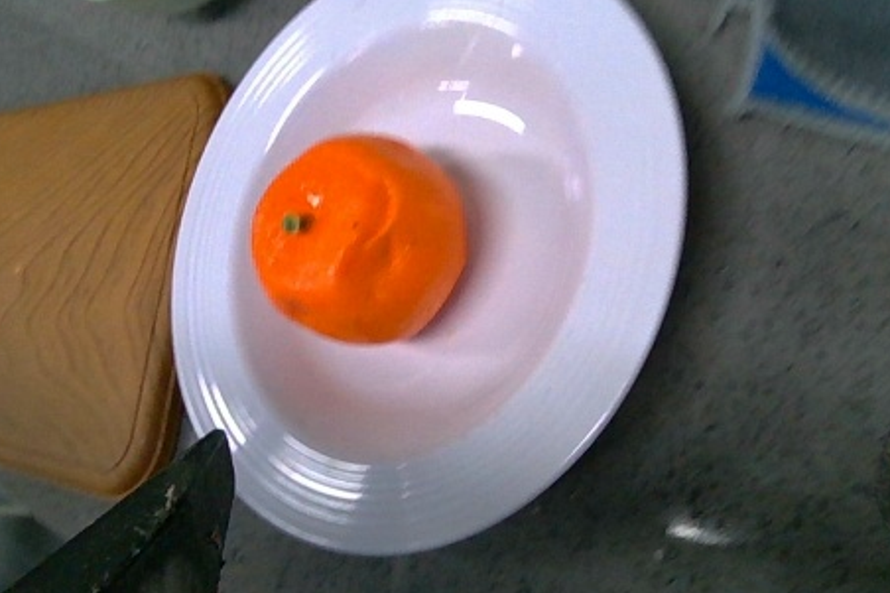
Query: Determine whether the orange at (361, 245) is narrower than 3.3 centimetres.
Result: No
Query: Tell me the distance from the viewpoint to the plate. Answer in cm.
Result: 28.7
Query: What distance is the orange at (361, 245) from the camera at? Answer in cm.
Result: 24.6
